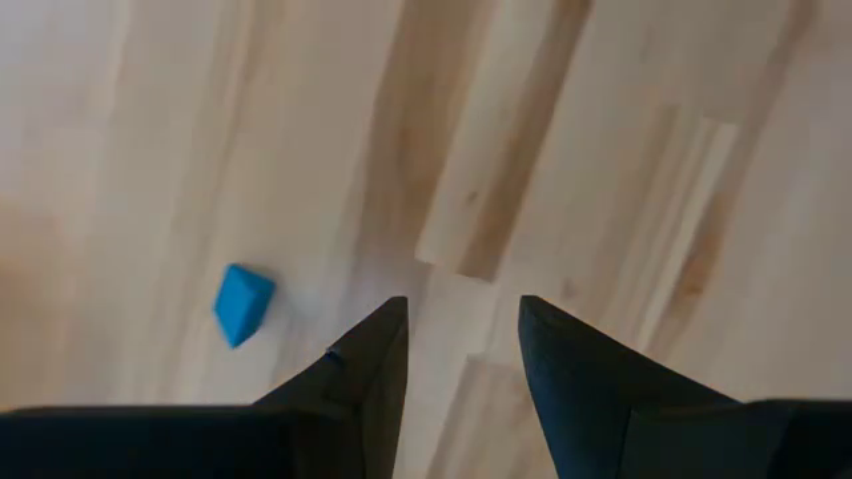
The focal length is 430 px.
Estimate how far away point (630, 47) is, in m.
0.210
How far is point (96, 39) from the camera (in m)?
0.223
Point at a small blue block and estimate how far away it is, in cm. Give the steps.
Pixel: (242, 305)
Endpoints: (226, 340), (253, 271)
Span in the image = sqrt((253 - 226)^2 + (340 - 271)^2) = 74 px
True span: about 3.8 cm
Depth = focal length * true span / span in the image = 430 * 3.8 / 74 = 22.1 cm
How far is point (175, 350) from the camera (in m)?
0.244
